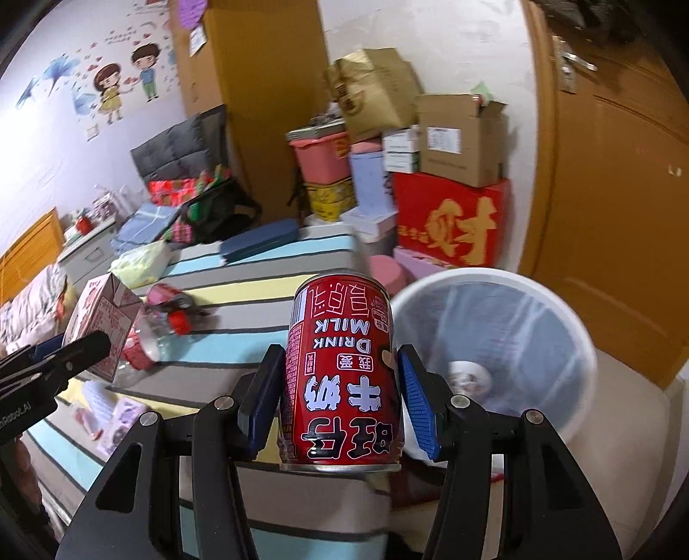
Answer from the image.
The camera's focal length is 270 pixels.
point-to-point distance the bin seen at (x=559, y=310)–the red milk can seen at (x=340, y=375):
11.1 inches
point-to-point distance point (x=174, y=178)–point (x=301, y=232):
28.2 inches
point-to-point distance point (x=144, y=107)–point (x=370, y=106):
56.6 inches
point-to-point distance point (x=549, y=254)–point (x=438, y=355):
26.1 inches
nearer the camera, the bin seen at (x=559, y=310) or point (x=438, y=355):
The bin seen at (x=559, y=310)
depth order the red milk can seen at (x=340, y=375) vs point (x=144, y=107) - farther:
Point (x=144, y=107)
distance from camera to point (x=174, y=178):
31.6 inches
